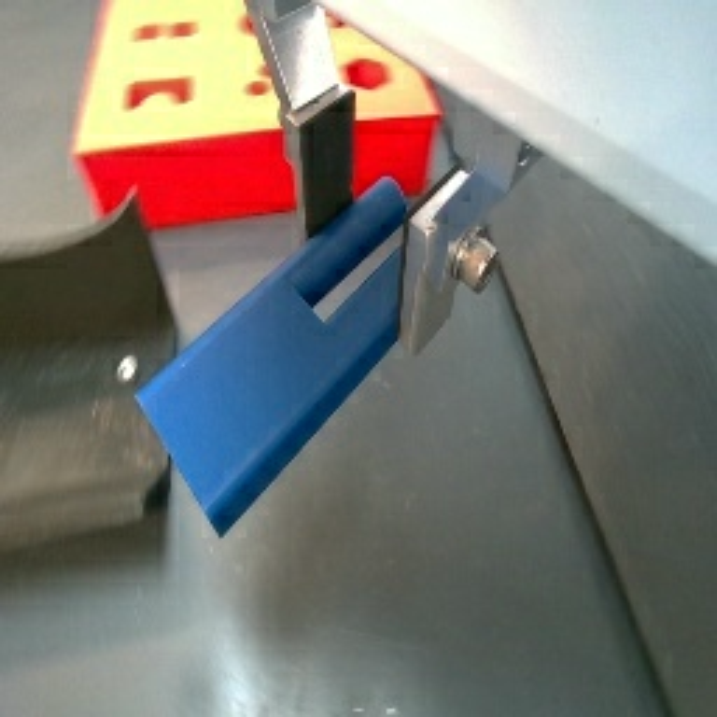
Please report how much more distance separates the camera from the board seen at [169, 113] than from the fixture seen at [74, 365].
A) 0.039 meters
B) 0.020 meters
A)
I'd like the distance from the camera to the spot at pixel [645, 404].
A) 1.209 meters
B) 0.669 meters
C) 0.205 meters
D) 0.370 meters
C)
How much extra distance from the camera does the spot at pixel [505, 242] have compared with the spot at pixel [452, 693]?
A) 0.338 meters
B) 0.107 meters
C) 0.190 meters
B)
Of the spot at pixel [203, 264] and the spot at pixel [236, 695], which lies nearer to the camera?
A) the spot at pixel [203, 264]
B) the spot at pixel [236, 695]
B)
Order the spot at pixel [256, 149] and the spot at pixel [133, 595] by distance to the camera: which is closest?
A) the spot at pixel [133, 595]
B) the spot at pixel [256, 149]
A)
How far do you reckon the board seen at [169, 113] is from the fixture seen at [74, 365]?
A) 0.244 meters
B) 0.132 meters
B)
